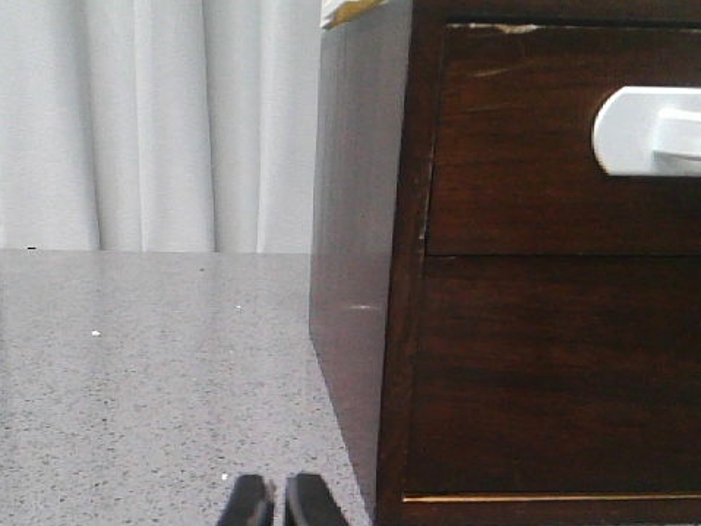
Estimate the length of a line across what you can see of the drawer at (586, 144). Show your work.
True size: about 7.8 cm
Edges: (586, 28), (586, 252)
Size in the image = 252 - 28 = 224 px
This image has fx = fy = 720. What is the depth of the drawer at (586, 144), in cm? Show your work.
Distance from the camera = focal length * true size / size in the image = 720 * 7.8 / 224 = 25.1 cm
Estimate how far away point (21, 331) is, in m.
0.52
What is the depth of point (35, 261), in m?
0.71
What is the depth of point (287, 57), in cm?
71.5
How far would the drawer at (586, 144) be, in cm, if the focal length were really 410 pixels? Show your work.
Distance from the camera = focal length * true size / size in the image = 410 * 7.8 / 224 = 14.3 cm
